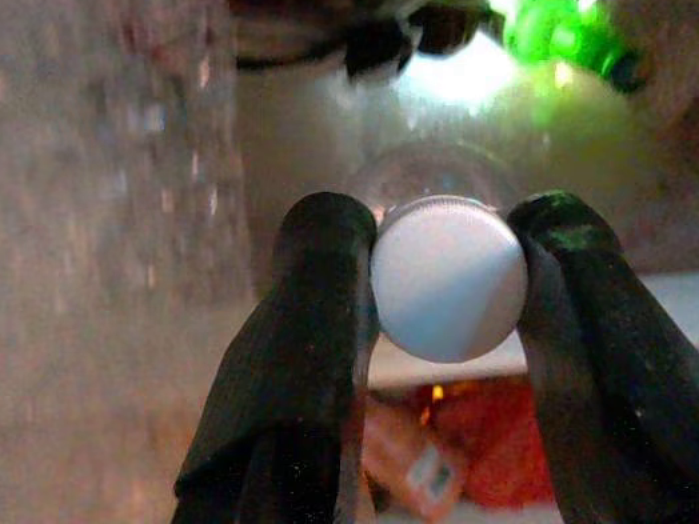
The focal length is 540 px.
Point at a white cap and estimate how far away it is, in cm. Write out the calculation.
Position in the image: (448, 271)
Opposite edges: (448, 196), (448, 362)
Size in pixels = 362 - 196 = 166 px
Physical size ≈ 2.7 cm
Distance from the camera = focal length · physical size / size in pixels = 540 · 2.7 / 166 = 8.8 cm
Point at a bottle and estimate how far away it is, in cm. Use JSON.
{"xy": [547, 23], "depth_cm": 42.0}
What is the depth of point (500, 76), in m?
0.423
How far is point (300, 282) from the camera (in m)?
0.071
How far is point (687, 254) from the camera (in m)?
0.288
